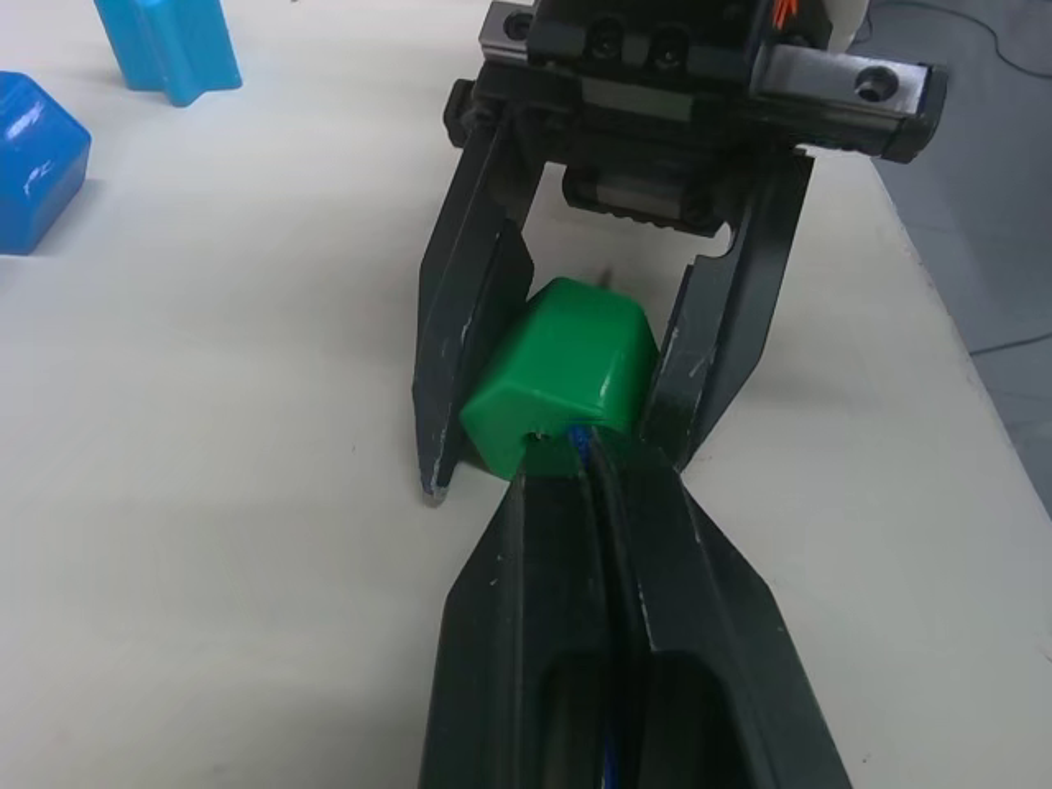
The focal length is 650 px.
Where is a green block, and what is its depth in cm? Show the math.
Position in the image: (576, 365)
Edges: (499, 349), (631, 426)
Size in pixels = sqrt((631 - 499)**2 + (426 - 349)**2) = 153 px
Real size ~ 2.7 cm
Depth = focal length * real size / size in pixels = 650 * 2.7 / 153 = 11.5 cm
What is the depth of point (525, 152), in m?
0.134
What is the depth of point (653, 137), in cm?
12.3
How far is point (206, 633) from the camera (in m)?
0.101
